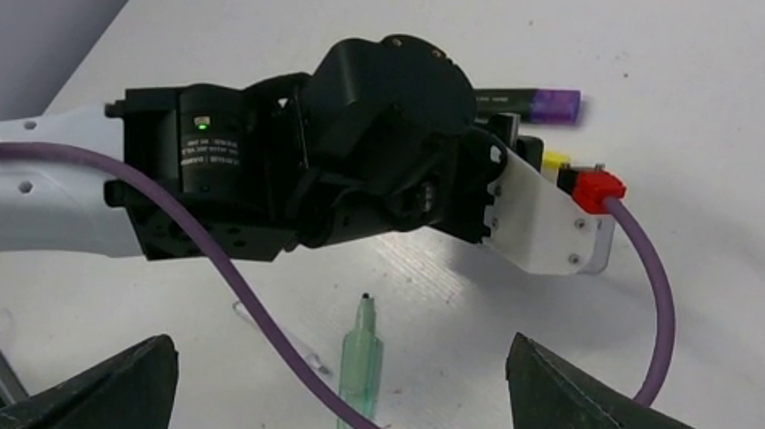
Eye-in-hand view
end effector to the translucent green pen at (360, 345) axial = 0.184 meters
